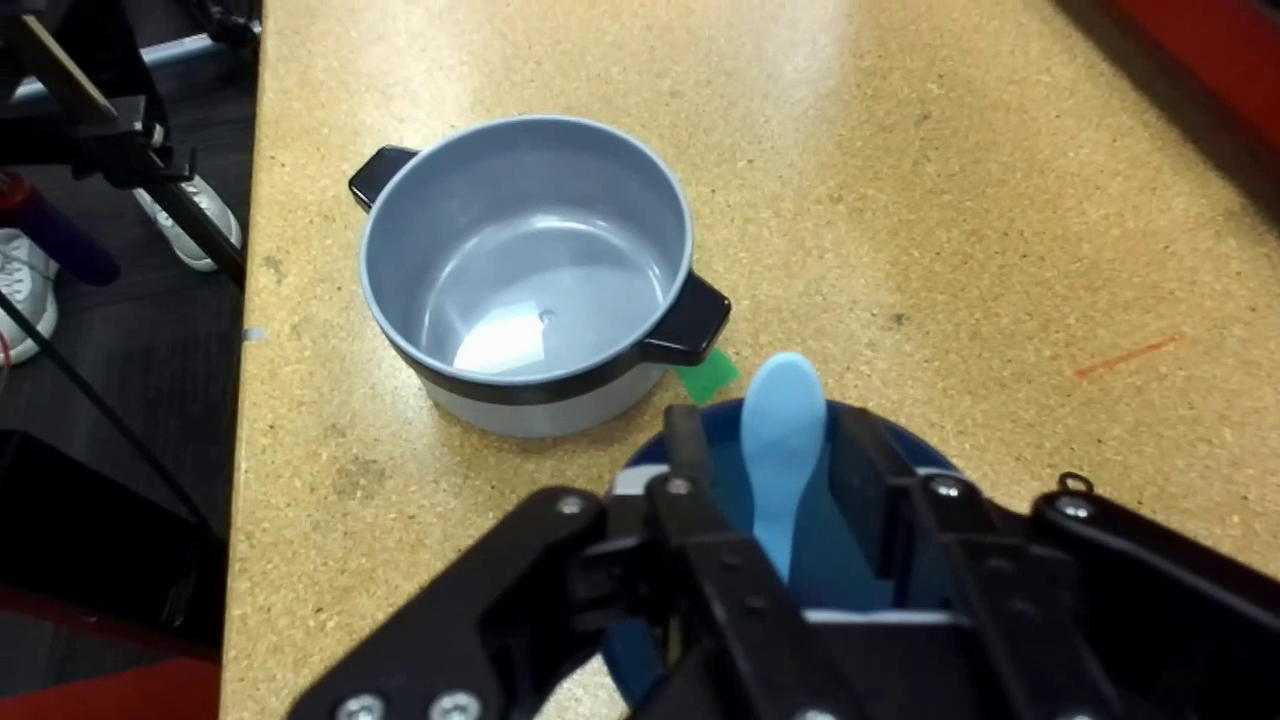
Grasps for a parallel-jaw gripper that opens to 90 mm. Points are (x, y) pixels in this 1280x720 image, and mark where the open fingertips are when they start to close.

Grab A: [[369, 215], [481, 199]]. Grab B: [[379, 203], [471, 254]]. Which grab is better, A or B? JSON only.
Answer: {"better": "B", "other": "finger_hits_object"}

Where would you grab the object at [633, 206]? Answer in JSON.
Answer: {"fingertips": [[559, 279], [711, 246]]}

